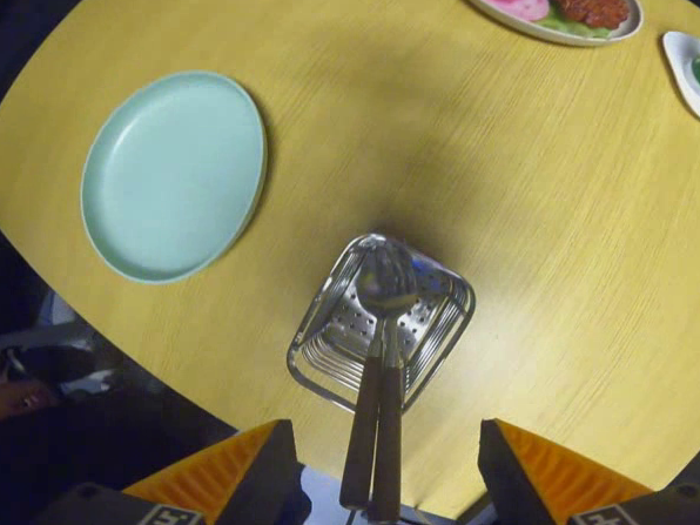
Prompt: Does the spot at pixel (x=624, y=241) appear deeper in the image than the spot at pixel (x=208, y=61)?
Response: no

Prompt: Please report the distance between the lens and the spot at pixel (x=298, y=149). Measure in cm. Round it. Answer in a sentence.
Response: It's about 30 cm away.

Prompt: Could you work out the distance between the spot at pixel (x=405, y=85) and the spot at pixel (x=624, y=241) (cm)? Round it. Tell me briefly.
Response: Close to 23 cm.

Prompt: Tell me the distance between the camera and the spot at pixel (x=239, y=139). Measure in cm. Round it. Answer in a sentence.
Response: The depth is 30 cm.

